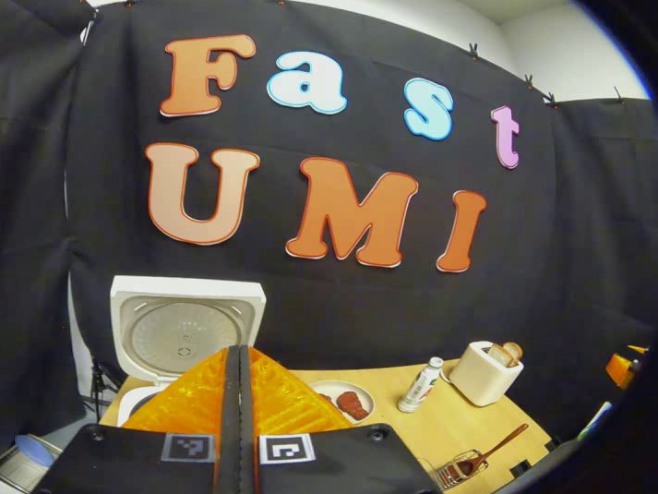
Query: From the camera's point of view, which is nearer: the surface at (171, 92) or the surface at (19, 110)?
Result: surface at (19, 110)
Query: What's the range from the camera to the surface at (239, 371) in centimeters?
Result: 11.8
Query: From where this photo was taken, how far away is the surface at (214, 431) in centimeters?
Result: 7.4
Query: How much distance separates the camera from the surface at (59, 92) in centimeters?
Result: 47.0
Query: I'd like the distance from the camera to the surface at (365, 323). Give it in centimeters.
Result: 93.3
Query: Find out if the surface at (253, 319) is farther than 70 centimeters from the camera
Result: no
Query: Roughly how far is the surface at (253, 319) from the surface at (19, 110) in the actual scene in centimeters?
Result: 79.0
Query: The surface at (214, 431) and the surface at (59, 92): distance in centimeters?
Result: 100.4
